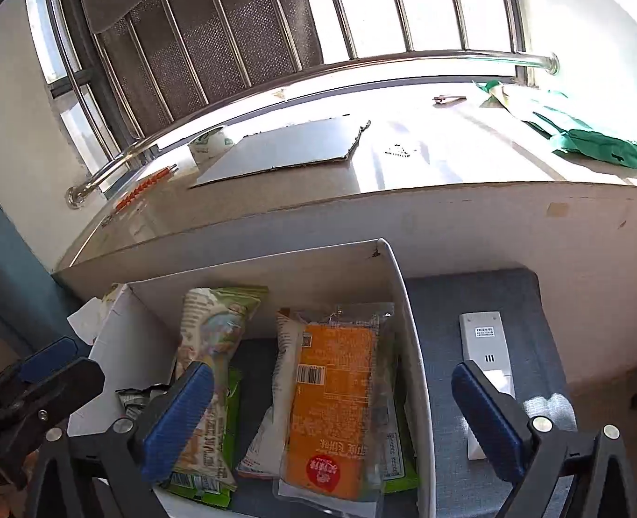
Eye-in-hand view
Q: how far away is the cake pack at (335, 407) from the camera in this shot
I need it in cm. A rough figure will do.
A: The camera is 18 cm from the cake pack at (335, 407).
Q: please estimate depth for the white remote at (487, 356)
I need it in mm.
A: Depth: 214 mm.
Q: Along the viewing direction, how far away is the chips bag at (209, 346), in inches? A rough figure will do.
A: That's 9 in.
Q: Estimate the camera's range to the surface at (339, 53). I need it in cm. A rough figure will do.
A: Approximately 53 cm.
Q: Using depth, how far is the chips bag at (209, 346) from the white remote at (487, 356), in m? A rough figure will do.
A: My estimate is 0.24 m.
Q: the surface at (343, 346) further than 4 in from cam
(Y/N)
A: Y
